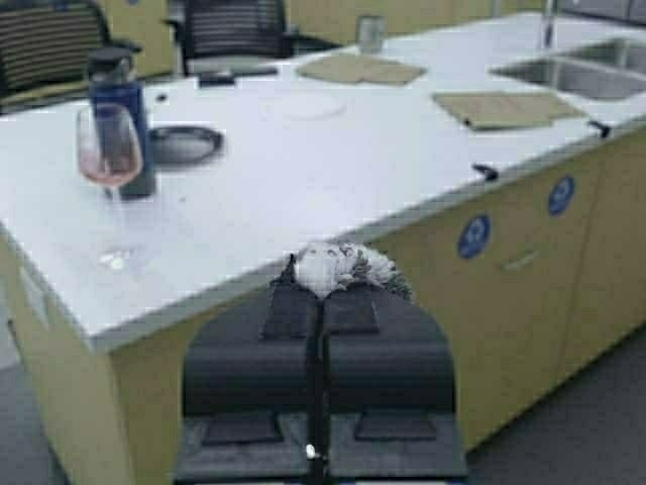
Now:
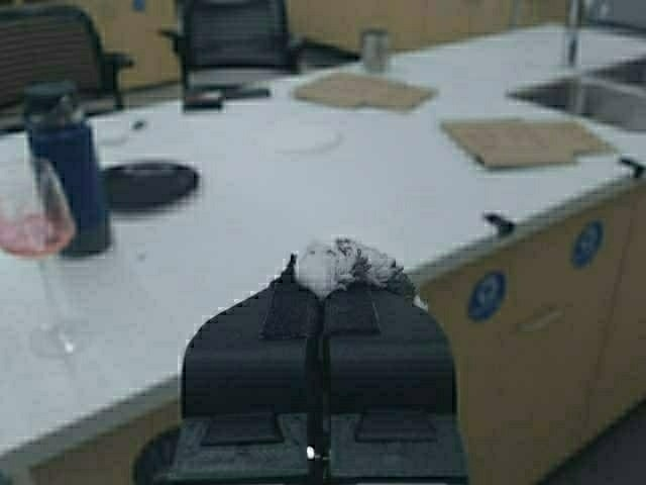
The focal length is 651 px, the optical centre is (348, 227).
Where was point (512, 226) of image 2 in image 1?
[496, 175]
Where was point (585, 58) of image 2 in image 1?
[560, 42]
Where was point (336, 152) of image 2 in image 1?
[340, 118]
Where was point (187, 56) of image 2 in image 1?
[187, 44]
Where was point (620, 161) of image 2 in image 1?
[589, 123]
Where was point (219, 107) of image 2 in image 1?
[233, 83]
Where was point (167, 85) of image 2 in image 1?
[158, 76]
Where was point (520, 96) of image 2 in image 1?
[503, 72]
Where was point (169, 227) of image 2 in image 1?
[202, 178]
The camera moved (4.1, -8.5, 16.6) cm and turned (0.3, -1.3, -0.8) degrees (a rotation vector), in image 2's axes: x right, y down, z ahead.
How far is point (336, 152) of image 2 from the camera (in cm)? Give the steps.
Same point in image 1: (340, 118)
Lens distortion: small
Without the rotation = (340, 118) rotated by (-0.3, 1.3, 0.8) degrees = (356, 122)
Parallax in y = 122 - 152 = -30 px
Pixels from centre = 122 - 227 = -105 px
Depth = (focal length * move down - pixels from centre * move ahead) / parallax = (651 * (-8.5) - (-105) * 16.6) / (-30) = (-5533.5 - (-1743)) / (-30) = -3790.5 / (-30) = 126.3 cm
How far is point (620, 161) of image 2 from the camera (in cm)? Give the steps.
Same point in image 1: (589, 123)
Lens distortion: small
Without the rotation = (589, 123) rotated by (-0.3, 1.3, 0.8) degrees = (607, 129)
Parallax in y = 129 - 161 = -32 px
Pixels from centre = 129 - 227 = -98 px
Depth = (focal length * move down - pixels from centre * move ahead) / parallax = (651 * (-8.5) - (-98) * 16.6) / (-32) = (-5533.5 - (-1626.8)) / (-32) = -3906.7 / (-32) = 122.1 cm
